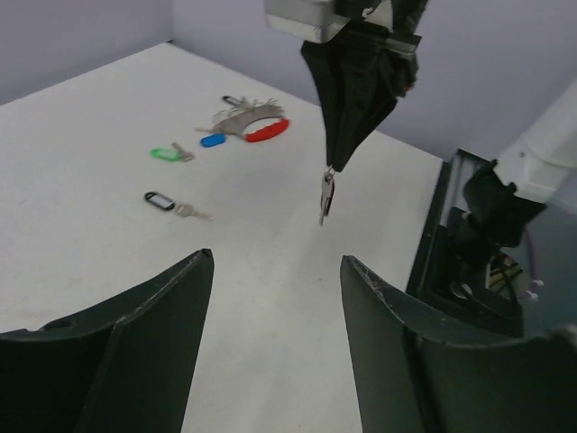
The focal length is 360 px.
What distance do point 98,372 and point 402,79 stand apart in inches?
11.00

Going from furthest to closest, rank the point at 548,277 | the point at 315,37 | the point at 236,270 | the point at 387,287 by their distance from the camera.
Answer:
the point at 548,277, the point at 236,270, the point at 315,37, the point at 387,287

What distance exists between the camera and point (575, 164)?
39.0 cm

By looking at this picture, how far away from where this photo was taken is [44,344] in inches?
1.92

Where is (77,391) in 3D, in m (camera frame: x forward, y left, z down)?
(0.058, 0.035, 0.028)

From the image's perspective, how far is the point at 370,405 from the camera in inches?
3.64

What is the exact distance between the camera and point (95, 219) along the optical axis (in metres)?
0.459

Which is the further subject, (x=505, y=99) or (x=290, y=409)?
(x=505, y=99)

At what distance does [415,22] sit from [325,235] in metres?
0.317

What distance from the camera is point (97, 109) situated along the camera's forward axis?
0.618 metres

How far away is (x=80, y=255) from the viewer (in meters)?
0.420

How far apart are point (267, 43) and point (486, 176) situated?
1.855 feet

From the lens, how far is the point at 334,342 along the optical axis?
1.336 feet

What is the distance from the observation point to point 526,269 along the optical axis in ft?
1.829

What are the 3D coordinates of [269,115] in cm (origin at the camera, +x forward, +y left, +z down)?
(70.8, 3.5, -21.1)

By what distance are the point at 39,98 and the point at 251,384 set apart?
0.600 m

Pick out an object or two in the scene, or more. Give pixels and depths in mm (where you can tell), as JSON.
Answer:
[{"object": "green key", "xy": [167, 153], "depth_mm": 569}, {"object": "blue key", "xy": [212, 140], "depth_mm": 615}, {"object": "black rail", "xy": [435, 217], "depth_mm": 594}, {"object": "black-headed key", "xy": [161, 199], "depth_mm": 499}, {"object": "red keyring", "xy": [267, 133]}]

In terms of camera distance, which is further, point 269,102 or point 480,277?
point 269,102
